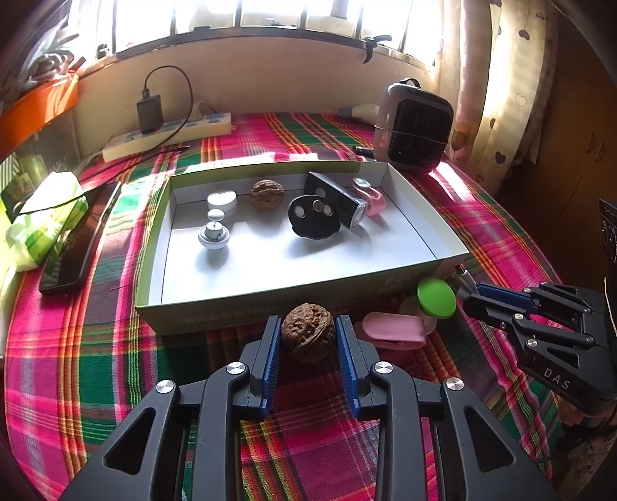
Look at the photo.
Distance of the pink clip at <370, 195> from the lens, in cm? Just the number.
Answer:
23.5
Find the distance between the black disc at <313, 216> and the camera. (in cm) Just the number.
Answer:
19.8
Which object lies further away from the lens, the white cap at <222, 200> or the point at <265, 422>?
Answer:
white cap at <222, 200>
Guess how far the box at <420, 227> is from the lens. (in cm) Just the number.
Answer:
22.3
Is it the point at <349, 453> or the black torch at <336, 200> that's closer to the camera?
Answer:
point at <349, 453>
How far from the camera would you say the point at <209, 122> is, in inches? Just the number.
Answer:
13.2
